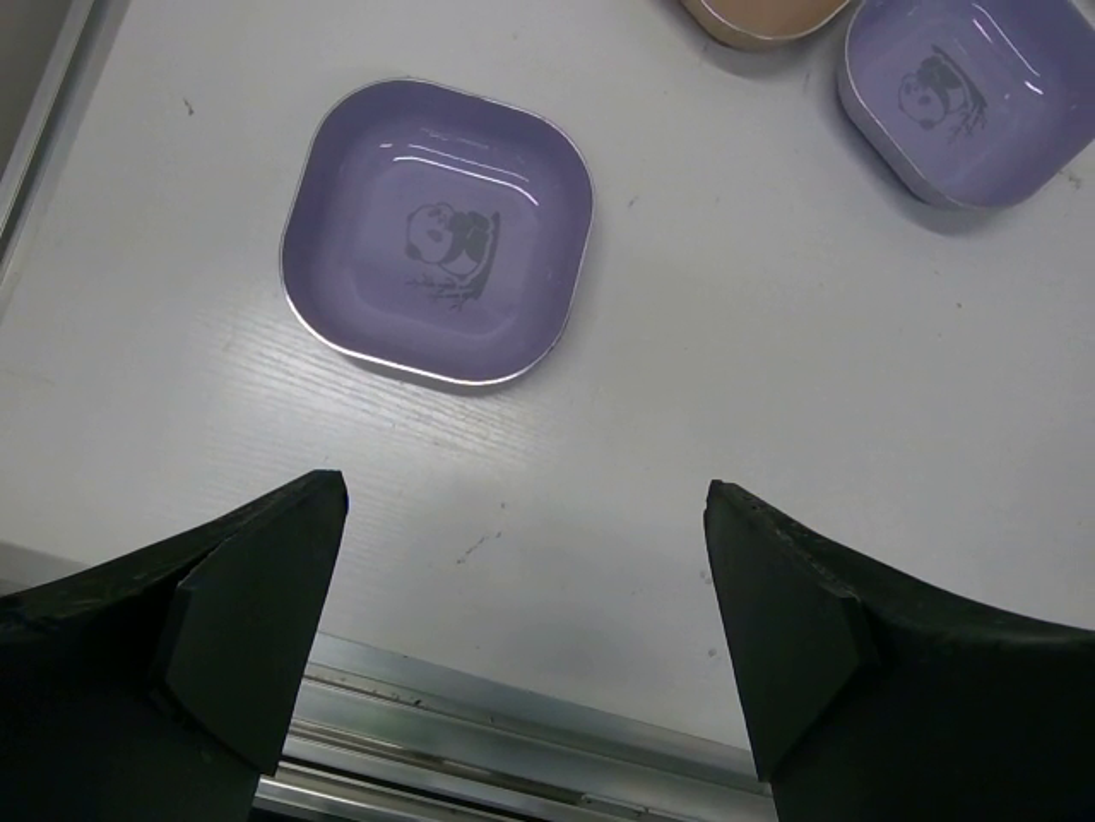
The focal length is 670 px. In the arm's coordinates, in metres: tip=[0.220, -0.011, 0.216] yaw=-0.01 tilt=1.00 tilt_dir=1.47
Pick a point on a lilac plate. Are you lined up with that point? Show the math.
Lilac plate: pixel (442, 214)
Spot straight below the gripper: (483, 491)
Offset right in the image ~ -0.025 m
Offset up in the image ~ 0.146 m
Image right, in the arm's axes = (cos(yaw), sin(yaw)) = (cos(-0.01), sin(-0.01)) = (1.000, -0.010)
Image up, in the arm's axes = (-sin(yaw), cos(yaw)) = (0.010, 1.000)
Move = offset right * image right + offset up * image up = -0.025 * (1.000, -0.010) + 0.146 * (0.010, 1.000) = (-0.024, 0.146) m
Goal = tip + move = (0.220, -0.011) + (-0.024, 0.146) = (0.196, 0.135) m
Length of the move = sqrt((-0.024)**2 + 0.146**2) = 0.148 m
Lined up (within 0.02 m)? 0.148 >= 0.02, so no
